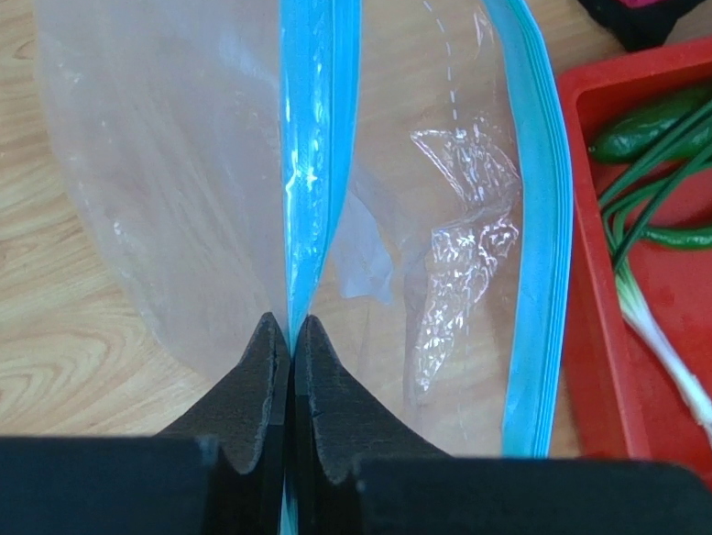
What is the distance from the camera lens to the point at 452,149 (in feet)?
1.209

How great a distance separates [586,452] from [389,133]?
0.799ft

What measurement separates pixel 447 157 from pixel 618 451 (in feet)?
0.625

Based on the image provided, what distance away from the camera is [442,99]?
1.242 ft

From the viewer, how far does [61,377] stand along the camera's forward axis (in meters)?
0.339

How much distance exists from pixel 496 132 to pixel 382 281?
4.56 inches

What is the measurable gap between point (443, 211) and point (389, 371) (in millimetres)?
102

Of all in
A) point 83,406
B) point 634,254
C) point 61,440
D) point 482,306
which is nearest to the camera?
point 61,440

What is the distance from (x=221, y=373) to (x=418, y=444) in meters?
0.291

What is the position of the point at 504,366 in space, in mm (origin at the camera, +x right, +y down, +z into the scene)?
(95, 64, 398)

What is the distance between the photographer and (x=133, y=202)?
31.3 cm

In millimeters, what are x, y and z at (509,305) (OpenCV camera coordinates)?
(97, 24, 396)

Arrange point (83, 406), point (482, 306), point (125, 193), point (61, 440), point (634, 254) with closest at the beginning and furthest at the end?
point (61, 440) < point (125, 193) < point (83, 406) < point (482, 306) < point (634, 254)

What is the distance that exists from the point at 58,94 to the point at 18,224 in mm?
80

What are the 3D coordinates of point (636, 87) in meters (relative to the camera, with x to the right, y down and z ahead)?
(0.155, -0.100, 0.345)

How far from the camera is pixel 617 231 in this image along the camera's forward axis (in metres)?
0.393

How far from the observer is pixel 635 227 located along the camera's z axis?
0.380 meters

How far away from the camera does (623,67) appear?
323 mm

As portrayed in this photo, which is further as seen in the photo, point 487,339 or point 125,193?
point 487,339

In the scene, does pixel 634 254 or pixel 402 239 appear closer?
pixel 402 239

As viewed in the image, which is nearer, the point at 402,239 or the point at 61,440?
the point at 61,440

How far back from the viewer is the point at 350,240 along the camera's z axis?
0.338 metres

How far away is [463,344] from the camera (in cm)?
39.0
